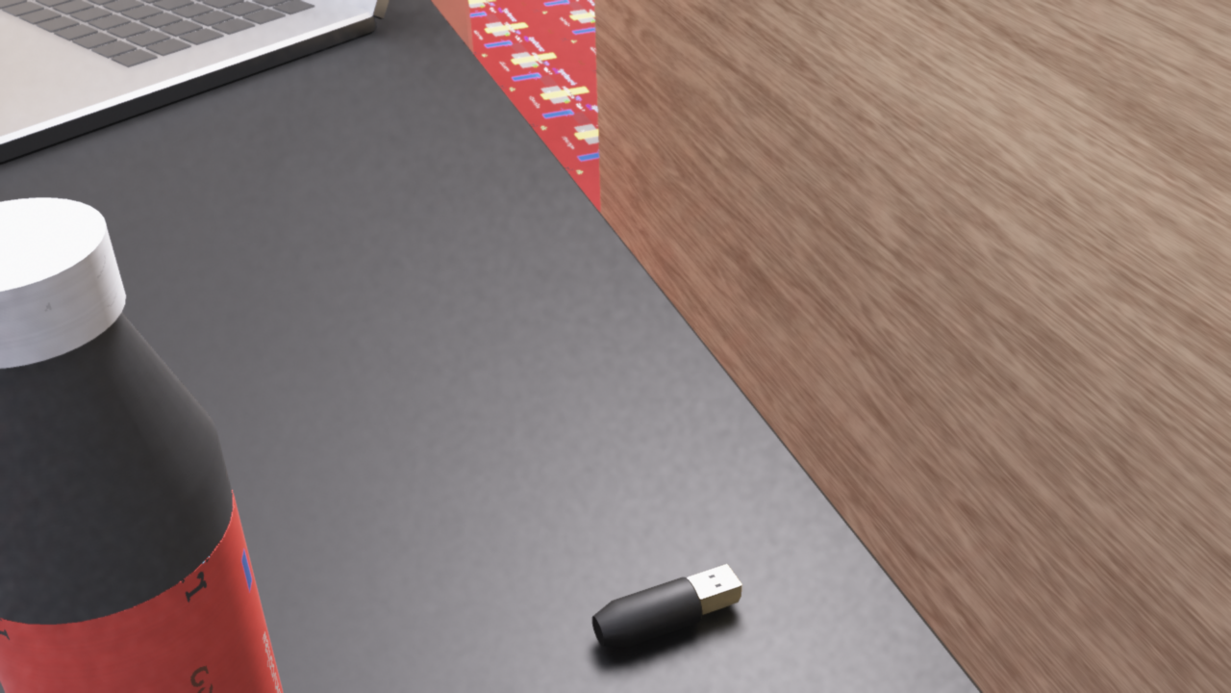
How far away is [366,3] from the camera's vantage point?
2.204ft

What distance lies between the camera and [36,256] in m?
0.190

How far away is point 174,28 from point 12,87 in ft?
0.299

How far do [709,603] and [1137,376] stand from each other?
1.120 feet

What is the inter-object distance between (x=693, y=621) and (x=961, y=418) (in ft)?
1.478

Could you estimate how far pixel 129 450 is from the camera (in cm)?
20.2

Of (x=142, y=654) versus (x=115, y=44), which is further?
(x=115, y=44)

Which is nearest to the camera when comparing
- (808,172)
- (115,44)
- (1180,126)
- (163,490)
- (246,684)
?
(163,490)

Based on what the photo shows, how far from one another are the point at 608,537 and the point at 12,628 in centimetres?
16.9

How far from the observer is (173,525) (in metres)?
0.209

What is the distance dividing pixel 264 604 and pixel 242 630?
9.7 cm

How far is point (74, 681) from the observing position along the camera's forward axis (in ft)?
0.702

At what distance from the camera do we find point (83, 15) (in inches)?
26.39

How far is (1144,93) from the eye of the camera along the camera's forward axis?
53.3cm

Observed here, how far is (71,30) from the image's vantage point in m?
0.652

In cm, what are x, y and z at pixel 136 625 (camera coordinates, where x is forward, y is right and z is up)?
(21.1, -8.0, -4.7)

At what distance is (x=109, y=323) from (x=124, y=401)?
0.013 metres

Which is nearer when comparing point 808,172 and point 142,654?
point 142,654

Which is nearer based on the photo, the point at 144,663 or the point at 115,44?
the point at 144,663

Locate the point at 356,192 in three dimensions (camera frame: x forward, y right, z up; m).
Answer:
(0.522, -0.107, 0.064)

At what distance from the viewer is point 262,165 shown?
545 mm

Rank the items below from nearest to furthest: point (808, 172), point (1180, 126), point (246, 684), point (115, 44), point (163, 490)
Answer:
1. point (163, 490)
2. point (246, 684)
3. point (1180, 126)
4. point (115, 44)
5. point (808, 172)

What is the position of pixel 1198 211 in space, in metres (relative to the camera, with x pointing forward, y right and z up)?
(0.519, 0.240, 0.056)
